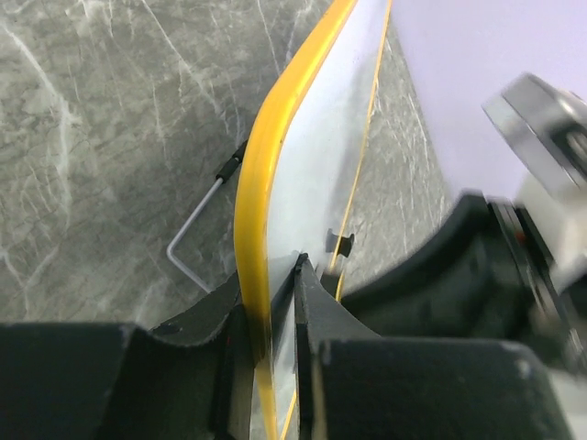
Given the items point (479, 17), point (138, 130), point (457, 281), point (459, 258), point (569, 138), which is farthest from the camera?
point (479, 17)

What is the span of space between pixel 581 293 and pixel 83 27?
33.6 centimetres

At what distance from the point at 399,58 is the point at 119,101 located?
1.864 feet

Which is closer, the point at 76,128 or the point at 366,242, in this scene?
the point at 76,128

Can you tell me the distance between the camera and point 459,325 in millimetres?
159

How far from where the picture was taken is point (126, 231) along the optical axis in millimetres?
254

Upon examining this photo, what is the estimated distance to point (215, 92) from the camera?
1.085ft

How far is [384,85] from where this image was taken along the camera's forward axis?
60.5 centimetres

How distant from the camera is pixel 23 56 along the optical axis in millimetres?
220

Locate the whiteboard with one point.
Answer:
(316,156)

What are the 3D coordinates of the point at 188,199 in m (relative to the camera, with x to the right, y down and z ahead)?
(-0.085, -0.019, 0.295)

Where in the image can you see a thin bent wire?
(186, 225)

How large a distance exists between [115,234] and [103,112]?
87 mm

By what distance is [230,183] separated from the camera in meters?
0.330

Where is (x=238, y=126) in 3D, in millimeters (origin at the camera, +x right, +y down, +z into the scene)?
(-52, -92, 346)

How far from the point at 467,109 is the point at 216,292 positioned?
30.22 inches

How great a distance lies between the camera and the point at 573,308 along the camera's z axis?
157 millimetres

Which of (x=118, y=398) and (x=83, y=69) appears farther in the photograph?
(x=83, y=69)

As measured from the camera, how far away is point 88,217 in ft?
0.777

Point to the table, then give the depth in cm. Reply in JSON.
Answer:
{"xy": [92, 137], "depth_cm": 24.5}
